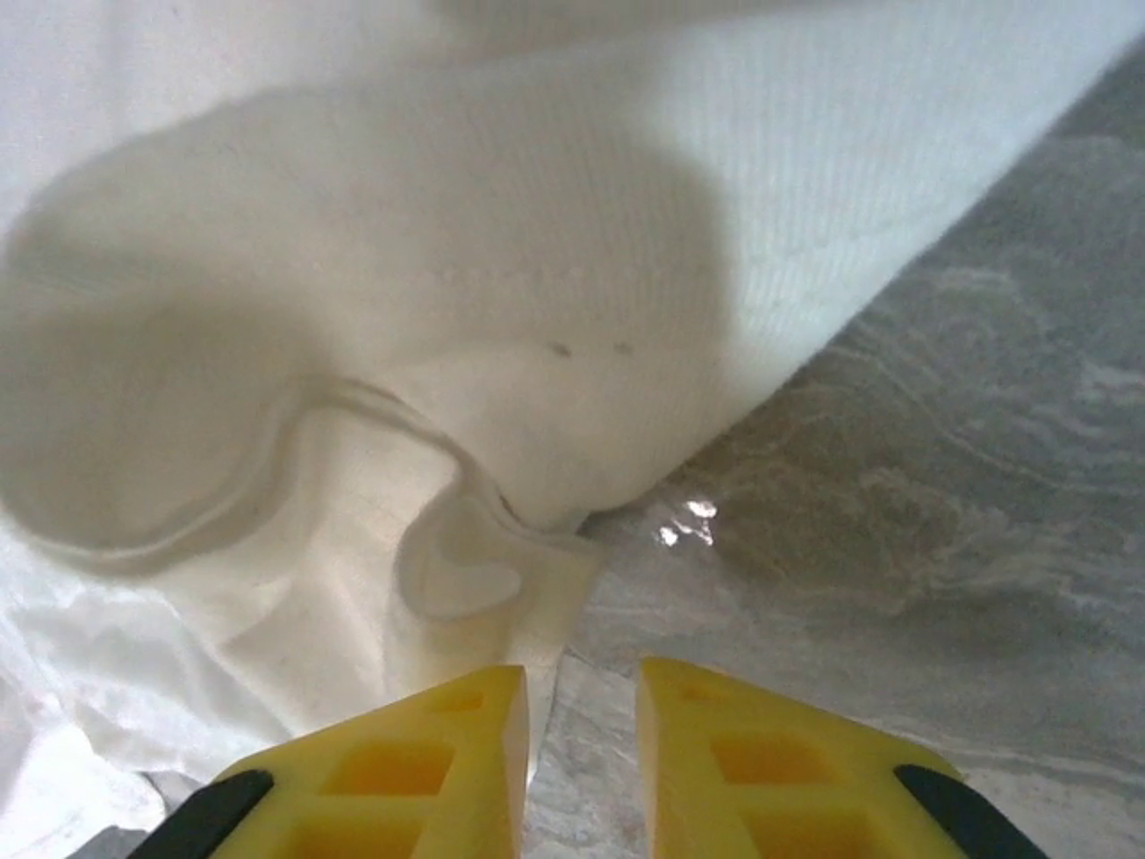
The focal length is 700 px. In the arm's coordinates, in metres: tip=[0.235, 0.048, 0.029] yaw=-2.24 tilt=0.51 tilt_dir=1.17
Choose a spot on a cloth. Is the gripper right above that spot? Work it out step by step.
Cloth: at (355, 317)
Spot straight below the gripper: (643, 596)
Gap right in the image ≈ -0.044 m
Gap up in the image ≈ 0.039 m
Image right, in the arm's axes = (cos(yaw), sin(yaw)) = (cos(-2.24), sin(-2.24)) = (-0.620, -0.784)
Image up, in the arm's axes = (-sin(yaw), cos(yaw)) = (0.784, -0.620)
Move = gap right × image right + gap up × image up = -0.044 × (-0.620, -0.784) + 0.039 × (0.784, -0.620) = (0.058, 0.010) m
New position = tip + move = (0.235, 0.048) + (0.058, 0.010) = (0.293, 0.058) m
Length of the move = √(0.058² + 0.010²) = 0.059 m
Lined up (within 0.02 m)? 0.059 ≥ 0.02, so no
